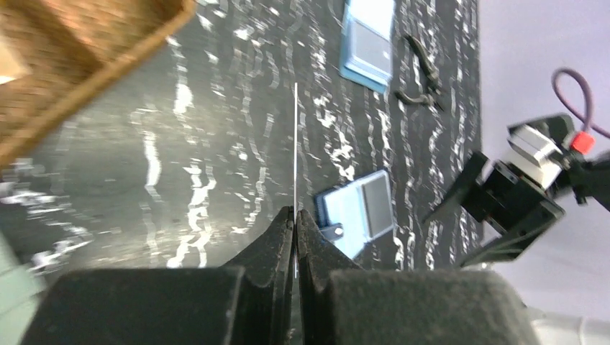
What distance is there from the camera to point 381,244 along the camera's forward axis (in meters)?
0.507

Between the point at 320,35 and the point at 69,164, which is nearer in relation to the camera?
the point at 69,164

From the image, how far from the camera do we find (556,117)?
412 millimetres

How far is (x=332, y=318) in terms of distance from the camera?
3.3cm

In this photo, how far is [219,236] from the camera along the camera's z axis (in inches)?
12.75

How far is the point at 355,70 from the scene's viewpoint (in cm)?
43.5

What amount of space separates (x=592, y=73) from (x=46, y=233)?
35.41 inches

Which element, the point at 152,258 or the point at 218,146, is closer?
the point at 152,258

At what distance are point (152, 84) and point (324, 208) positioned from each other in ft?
0.805

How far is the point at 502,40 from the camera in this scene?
2.368 feet

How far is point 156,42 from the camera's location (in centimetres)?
22.0

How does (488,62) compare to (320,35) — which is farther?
(488,62)

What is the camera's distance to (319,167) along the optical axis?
1.348 ft

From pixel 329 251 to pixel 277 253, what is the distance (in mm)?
15

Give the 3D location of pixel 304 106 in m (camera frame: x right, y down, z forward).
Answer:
(0.007, -0.087, 0.391)

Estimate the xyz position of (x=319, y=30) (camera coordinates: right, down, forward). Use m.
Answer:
(0.027, -0.189, 0.403)

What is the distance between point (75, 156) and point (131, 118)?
53 millimetres

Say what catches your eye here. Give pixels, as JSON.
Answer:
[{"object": "thin credit card", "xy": [296, 144]}]
